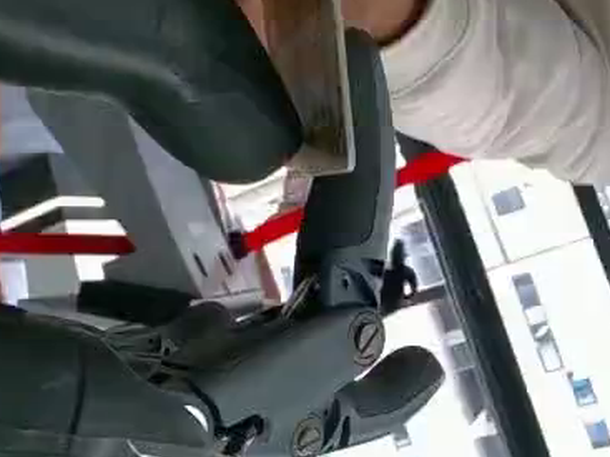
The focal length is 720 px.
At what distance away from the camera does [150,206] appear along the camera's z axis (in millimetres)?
1315

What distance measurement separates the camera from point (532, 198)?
3655 mm

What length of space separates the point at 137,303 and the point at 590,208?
2780 mm

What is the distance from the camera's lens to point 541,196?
363.7 cm

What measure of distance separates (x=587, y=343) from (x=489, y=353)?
465 mm

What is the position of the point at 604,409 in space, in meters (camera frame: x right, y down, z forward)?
(1.378, 0.833, 3.347)

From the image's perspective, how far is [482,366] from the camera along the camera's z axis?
3.611 meters

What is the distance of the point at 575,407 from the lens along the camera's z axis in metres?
3.419

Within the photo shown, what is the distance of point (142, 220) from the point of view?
4.340 ft

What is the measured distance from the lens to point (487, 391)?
3.598 meters

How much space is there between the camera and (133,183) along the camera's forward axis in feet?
4.364

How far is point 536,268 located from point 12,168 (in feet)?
8.897

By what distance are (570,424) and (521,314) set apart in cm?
55.4

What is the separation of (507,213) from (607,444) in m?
1.181

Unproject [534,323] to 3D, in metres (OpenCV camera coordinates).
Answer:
(1.132, 0.465, 3.572)

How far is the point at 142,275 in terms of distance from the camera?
4.342 feet

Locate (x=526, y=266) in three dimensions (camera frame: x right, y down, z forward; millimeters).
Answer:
(1112, 190, 3630)
